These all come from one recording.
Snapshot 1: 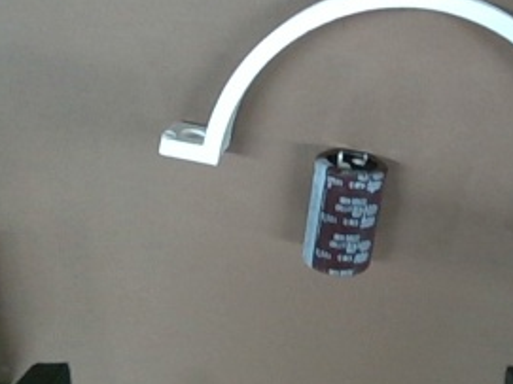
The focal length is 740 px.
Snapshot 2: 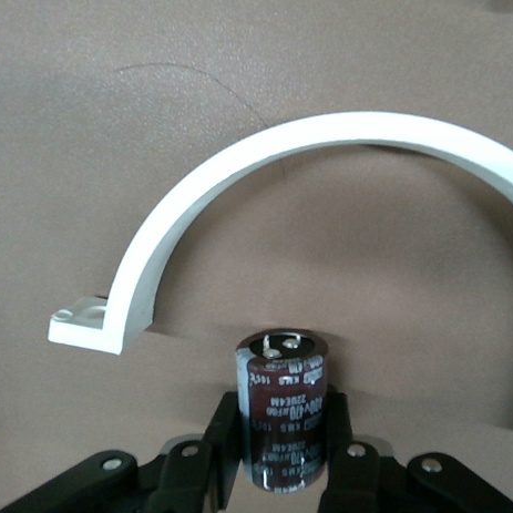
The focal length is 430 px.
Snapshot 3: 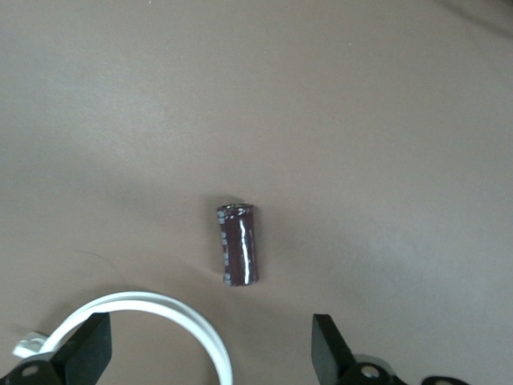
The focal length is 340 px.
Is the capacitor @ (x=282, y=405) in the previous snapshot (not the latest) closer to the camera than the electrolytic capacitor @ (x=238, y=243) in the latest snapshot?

yes

